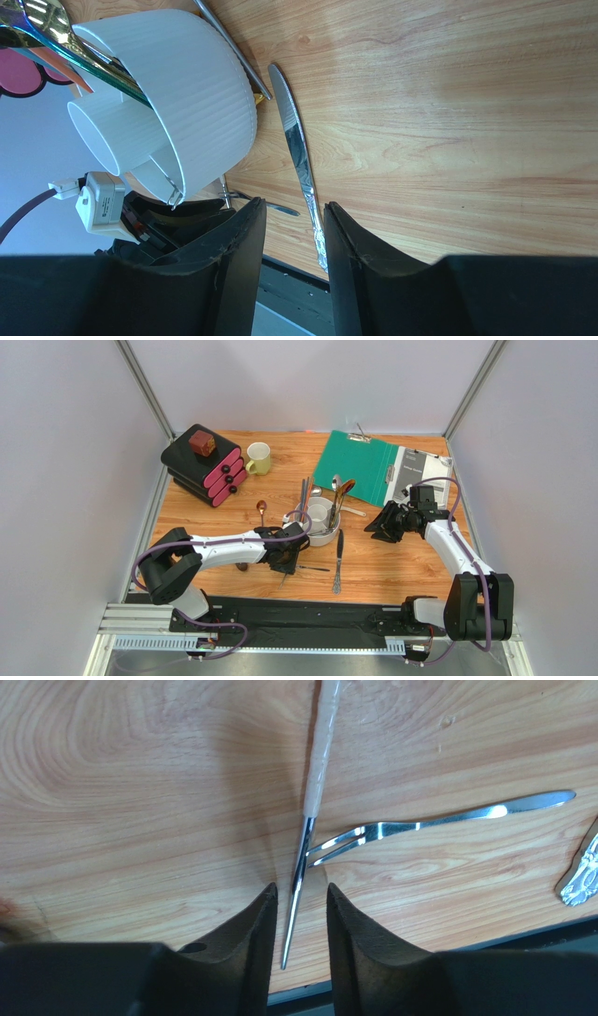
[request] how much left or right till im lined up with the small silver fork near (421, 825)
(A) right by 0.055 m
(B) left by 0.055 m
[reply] (A) right by 0.055 m
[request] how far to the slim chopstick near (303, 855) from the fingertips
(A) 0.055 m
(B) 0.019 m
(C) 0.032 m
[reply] (B) 0.019 m
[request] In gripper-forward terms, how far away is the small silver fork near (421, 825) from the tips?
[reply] 0.018 m.
